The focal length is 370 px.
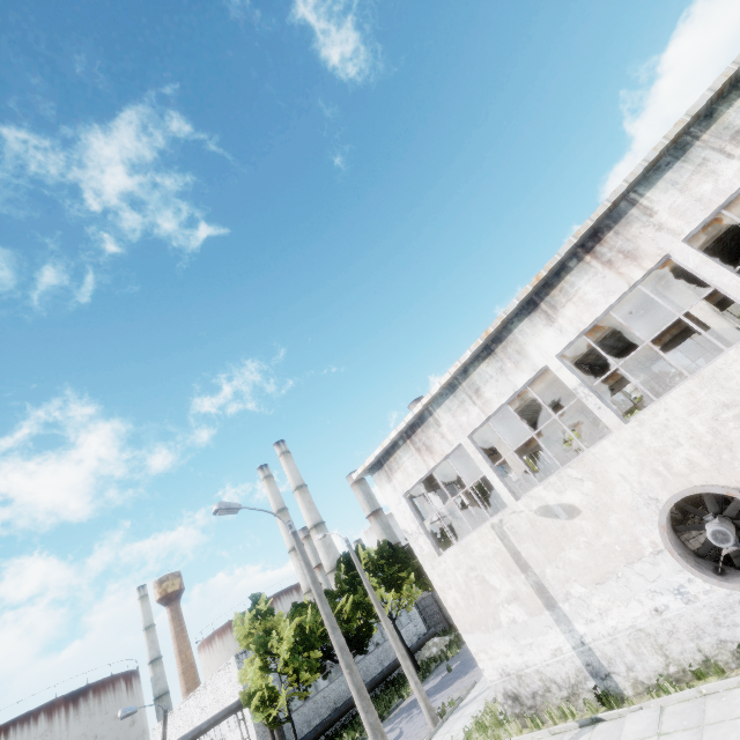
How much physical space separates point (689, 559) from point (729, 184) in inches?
352

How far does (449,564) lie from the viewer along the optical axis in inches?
544

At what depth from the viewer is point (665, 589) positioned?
30.9 feet

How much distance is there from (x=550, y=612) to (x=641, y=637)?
7.45 feet

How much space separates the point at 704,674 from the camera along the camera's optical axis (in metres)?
8.86

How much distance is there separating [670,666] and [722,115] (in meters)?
13.6

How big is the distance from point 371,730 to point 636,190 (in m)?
16.5

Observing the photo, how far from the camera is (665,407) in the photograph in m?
9.48

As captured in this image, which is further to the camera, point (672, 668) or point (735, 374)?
point (672, 668)

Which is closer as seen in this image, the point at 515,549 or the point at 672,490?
the point at 672,490

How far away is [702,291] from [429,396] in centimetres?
2001

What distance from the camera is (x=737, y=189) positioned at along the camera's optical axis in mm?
8617

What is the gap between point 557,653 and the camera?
11.2m

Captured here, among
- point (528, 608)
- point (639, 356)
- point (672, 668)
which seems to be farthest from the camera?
point (639, 356)

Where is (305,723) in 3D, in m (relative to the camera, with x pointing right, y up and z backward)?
(-4.74, -26.09, -27.33)

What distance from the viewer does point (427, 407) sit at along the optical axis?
1460 centimetres

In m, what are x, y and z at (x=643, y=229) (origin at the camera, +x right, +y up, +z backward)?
(7.28, 3.74, -9.84)

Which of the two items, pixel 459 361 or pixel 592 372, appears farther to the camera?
pixel 592 372

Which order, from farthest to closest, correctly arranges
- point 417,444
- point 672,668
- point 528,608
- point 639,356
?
point 639,356 > point 417,444 > point 528,608 > point 672,668

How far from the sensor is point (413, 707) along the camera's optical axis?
21.7 m

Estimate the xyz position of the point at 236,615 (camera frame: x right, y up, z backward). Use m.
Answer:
(-8.98, -16.52, -24.88)

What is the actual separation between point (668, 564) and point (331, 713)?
29.6 m

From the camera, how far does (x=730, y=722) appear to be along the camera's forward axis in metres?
7.31
